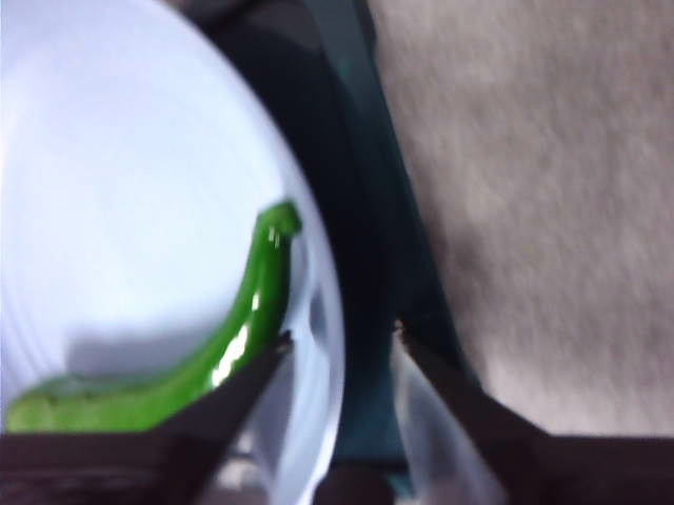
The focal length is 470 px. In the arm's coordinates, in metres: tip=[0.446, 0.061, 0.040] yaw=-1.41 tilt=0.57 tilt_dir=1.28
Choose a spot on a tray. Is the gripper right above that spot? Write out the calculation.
Tray: pixel (358, 210)
Where the gripper would land: (353, 362)
Offset right in the image ≈ -0.007 m
Offset up in the image ≈ 0.039 m
Image right, in the arm's axes = (cos(yaw), sin(yaw)) = (cos(-1.41), sin(-1.41)) = (0.160, -0.987)
Image up, in the arm's axes = (-sin(yaw), cos(yaw)) = (0.987, 0.160)
Move = offset right · image right + offset up · image up = -0.007 · (0.160, -0.987) + 0.039 · (0.987, 0.160) = (0.037, 0.013) m
Target = tip + move = (0.446, 0.061) + (0.037, 0.013) = (0.483, 0.074) m
Length of the move = √(0.037² + 0.013²) = 0.039 m
Lined up (within 0.02 m)? 0.039 ≥ 0.02, so no
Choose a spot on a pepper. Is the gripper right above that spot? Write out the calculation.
Pepper: pixel (159, 390)
Where the gripper would land: (353, 362)
Offset right in the image ≈ -0.061 m
Offset up in the image ≈ -0.018 m
Image right, in the arm's axes = (cos(yaw), sin(yaw)) = (cos(-1.41), sin(-1.41)) = (0.160, -0.987)
Image up, in the arm's axes = (-sin(yaw), cos(yaw)) = (0.987, 0.160)
Move = offset right · image right + offset up · image up = -0.061 · (0.160, -0.987) + (-0.018) · (0.987, 0.160) = (-0.028, 0.057) m
Target = tip + move = (0.446, 0.061) + (-0.028, 0.057) = (0.418, 0.118) m
Length of the move = √((-0.028)² + 0.057²) = 0.064 m
Lined up (within 0.02 m)? 0.064 ≥ 0.02, so no
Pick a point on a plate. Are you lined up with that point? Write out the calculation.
Plate: pixel (106, 158)
Where the gripper would land: (353, 362)
Offset right in the image ≈ -0.102 m
Offset up in the image ≈ 0.054 m
Image right, in the arm's axes = (cos(yaw), sin(yaw)) = (cos(-1.41), sin(-1.41)) = (0.160, -0.987)
Image up, in the arm's axes = (-sin(yaw), cos(yaw)) = (0.987, 0.160)
Move = offset right · image right + offset up · image up = -0.102 · (0.160, -0.987) + 0.054 · (0.987, 0.160) = (0.037, 0.109) m
Target = tip + move = (0.446, 0.061) + (0.037, 0.109) = (0.483, 0.170) m
Length of the move = √(0.037² + 0.109²) = 0.115 m
Lined up (within 0.02 m)? 0.115 ≥ 0.02, so no
